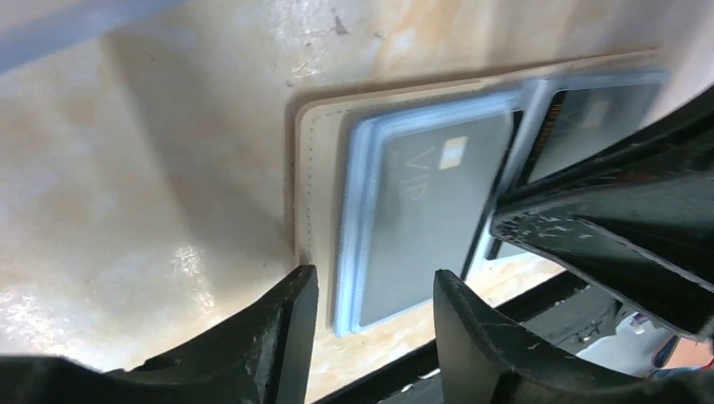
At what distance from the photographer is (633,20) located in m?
0.163

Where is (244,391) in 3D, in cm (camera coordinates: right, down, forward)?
(-1.6, 2.8, 6.6)

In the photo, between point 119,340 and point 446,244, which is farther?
point 446,244

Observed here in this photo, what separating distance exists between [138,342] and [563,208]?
14.7 centimetres

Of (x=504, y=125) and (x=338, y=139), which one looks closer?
(x=338, y=139)

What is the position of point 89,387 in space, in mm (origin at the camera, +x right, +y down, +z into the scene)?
(-21, 15, 36)

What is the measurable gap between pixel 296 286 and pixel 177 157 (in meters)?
0.044

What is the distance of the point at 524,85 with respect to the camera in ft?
0.500

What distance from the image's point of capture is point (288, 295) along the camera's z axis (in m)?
0.114

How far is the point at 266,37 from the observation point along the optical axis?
0.104 meters

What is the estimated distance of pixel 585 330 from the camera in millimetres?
366

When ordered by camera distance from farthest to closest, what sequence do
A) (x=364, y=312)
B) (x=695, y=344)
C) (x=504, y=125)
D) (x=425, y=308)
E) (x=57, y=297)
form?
(x=695, y=344) > (x=425, y=308) > (x=364, y=312) > (x=504, y=125) > (x=57, y=297)

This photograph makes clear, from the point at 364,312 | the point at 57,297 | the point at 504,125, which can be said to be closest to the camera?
the point at 57,297

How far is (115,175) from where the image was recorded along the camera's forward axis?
4.18 inches

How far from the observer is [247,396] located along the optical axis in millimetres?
68

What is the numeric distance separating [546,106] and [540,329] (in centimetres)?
21.0

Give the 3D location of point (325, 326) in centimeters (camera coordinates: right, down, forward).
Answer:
(-1.3, 5.1, 18.5)

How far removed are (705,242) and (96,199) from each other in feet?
0.563

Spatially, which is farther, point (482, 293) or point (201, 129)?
point (482, 293)

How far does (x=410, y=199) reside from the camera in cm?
15.3

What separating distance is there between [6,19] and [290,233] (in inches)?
3.35

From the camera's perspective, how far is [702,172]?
11.8 centimetres

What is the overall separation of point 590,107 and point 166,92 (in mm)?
151
